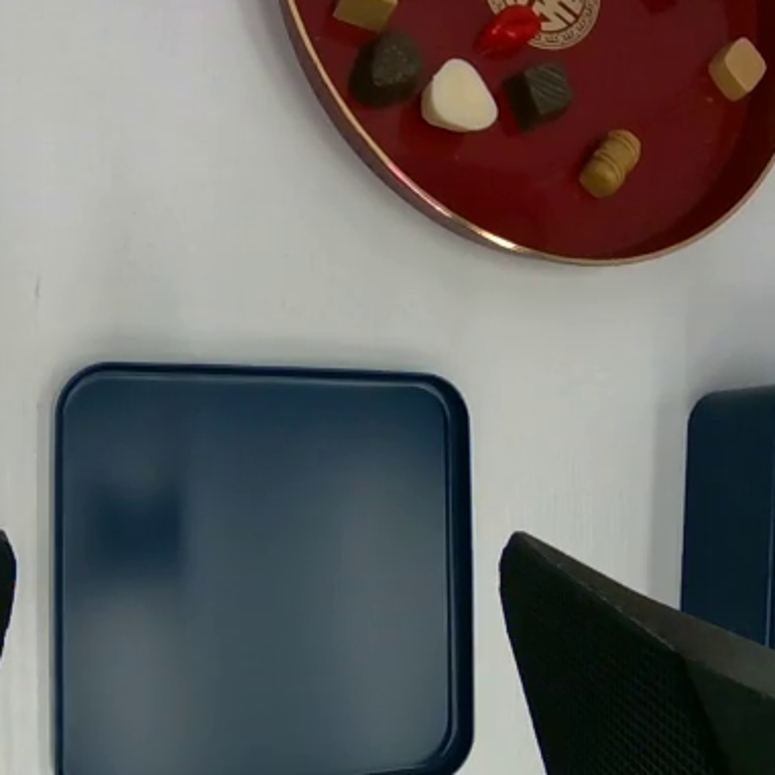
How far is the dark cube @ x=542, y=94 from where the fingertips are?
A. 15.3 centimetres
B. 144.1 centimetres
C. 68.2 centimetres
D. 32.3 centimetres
D
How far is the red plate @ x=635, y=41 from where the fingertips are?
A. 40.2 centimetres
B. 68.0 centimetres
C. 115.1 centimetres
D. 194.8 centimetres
A
